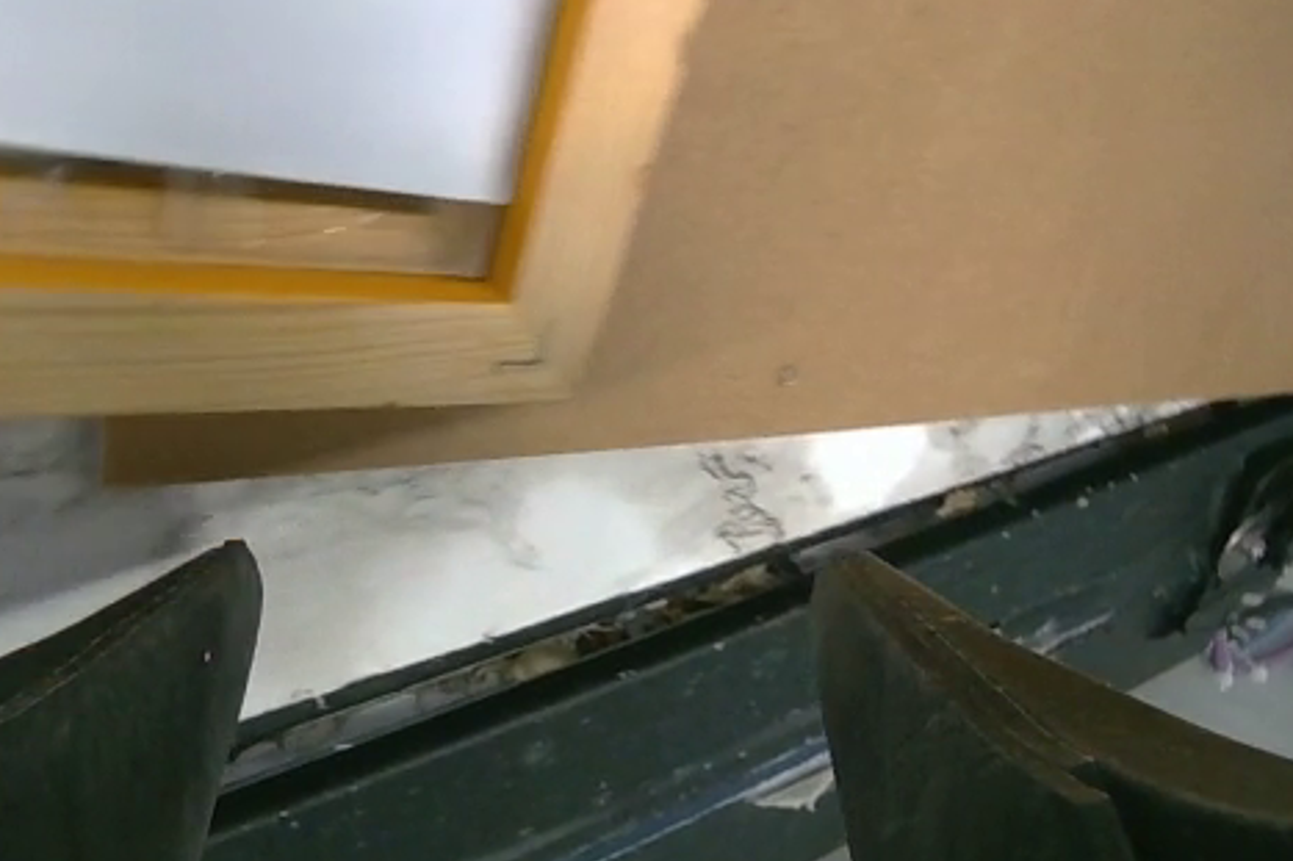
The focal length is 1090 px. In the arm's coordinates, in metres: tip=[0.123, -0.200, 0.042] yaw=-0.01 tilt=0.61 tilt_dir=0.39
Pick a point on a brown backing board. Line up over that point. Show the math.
Brown backing board: pixel (1072, 95)
Spot straight below the gripper: (437, 457)
Gap right in the image: about 0.137 m
Gap up in the image: about 0.032 m
Image right, in the arm's axes = (cos(yaw), sin(yaw)) = (cos(-0.01), sin(-0.01)) = (1.000, -0.010)
Image up, in the arm's axes = (-sin(yaw), cos(yaw)) = (0.010, 1.000)
Move = gap right * image right + gap up * image up = 0.137 * (1.000, -0.010) + 0.032 * (0.010, 1.000) = (0.137, 0.031) m
Target = tip + move = (0.123, -0.200) + (0.137, 0.031) = (0.260, -0.169) m
Length of the move = sqrt(0.137^2 + 0.031^2) = 0.140 m
Lined up already (within 0.02 m)? 0.140 >= 0.02, so no
